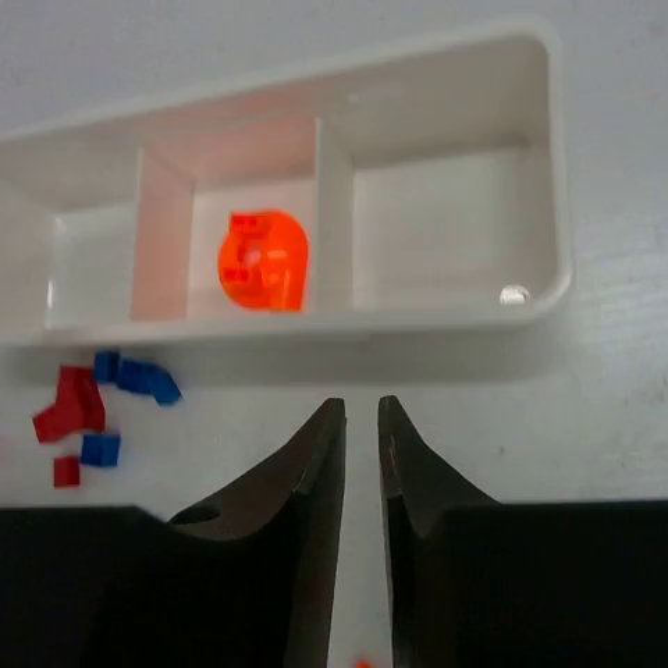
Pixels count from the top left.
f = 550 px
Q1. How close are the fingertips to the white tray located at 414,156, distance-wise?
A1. Approx. 0.133 m

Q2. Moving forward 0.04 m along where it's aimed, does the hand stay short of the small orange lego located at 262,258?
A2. Yes

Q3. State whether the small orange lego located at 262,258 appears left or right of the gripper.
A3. Left

